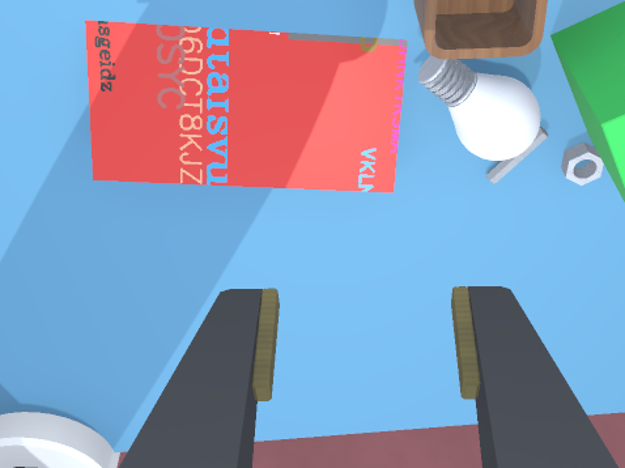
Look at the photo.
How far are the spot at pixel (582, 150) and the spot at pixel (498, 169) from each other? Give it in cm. 3.8
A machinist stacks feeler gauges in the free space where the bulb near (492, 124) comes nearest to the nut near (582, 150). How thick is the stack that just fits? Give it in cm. 3.0
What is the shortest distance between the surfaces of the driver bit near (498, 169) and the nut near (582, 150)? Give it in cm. 1.4
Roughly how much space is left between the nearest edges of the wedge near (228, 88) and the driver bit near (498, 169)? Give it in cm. 4.4
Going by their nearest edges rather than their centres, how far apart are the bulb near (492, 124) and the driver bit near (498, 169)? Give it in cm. 1.3
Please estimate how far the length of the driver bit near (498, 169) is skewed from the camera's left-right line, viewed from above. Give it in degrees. 52
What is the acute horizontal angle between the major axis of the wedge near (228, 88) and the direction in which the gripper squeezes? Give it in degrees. 6
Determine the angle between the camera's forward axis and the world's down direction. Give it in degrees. 40
